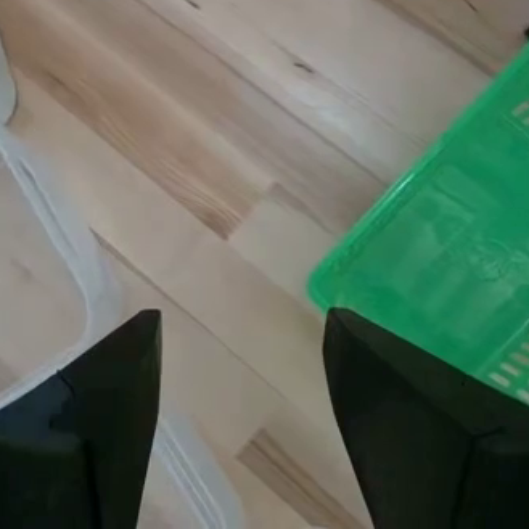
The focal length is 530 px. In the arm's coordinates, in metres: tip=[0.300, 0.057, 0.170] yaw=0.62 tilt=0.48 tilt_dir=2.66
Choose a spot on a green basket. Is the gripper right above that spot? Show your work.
Green basket: pixel (520, 258)
Spot straight below the gripper: (295, 301)
Offset right in the picture: about 0.114 m
Offset up in the picture: about 0.023 m
Picture right, in the arm's axes = (cos(yaw), sin(yaw)) = (cos(0.62), sin(0.62)) = (0.814, 0.581)
Picture up, in the arm's axes = (-sin(yaw), cos(yaw)) = (-0.581, 0.814)
Move = offset right * picture right + offset up * picture up = 0.114 * (0.814, 0.581) + 0.023 * (-0.581, 0.814) = (0.079, 0.085) m
New position = tip + move = (0.300, 0.057) + (0.079, 0.085) = (0.379, 0.142) m
Distance to move = sqrt(0.079^2 + 0.085^2) = 0.116 m
Lined up (within 0.02 m)? 0.116 >= 0.02, so no
